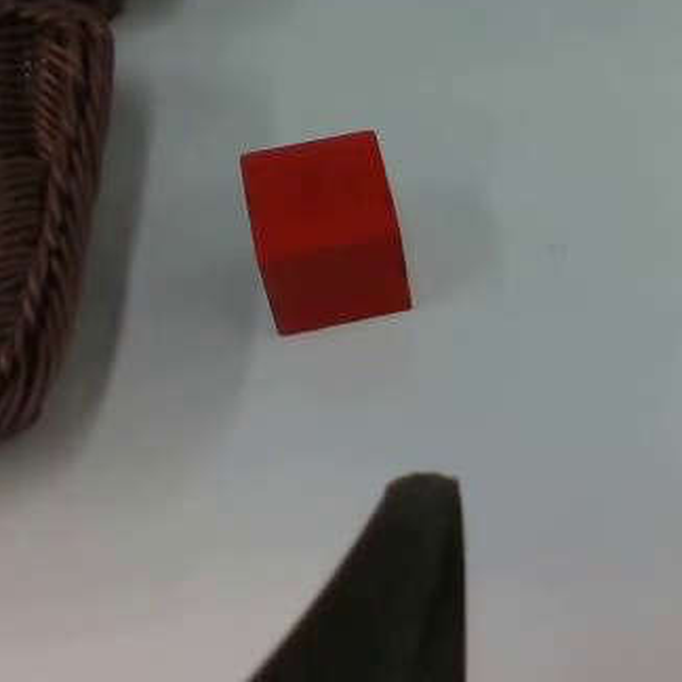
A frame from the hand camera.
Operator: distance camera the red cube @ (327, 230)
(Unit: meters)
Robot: 0.433 meters
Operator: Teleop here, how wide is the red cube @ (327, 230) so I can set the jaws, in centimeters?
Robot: 4.8 centimeters
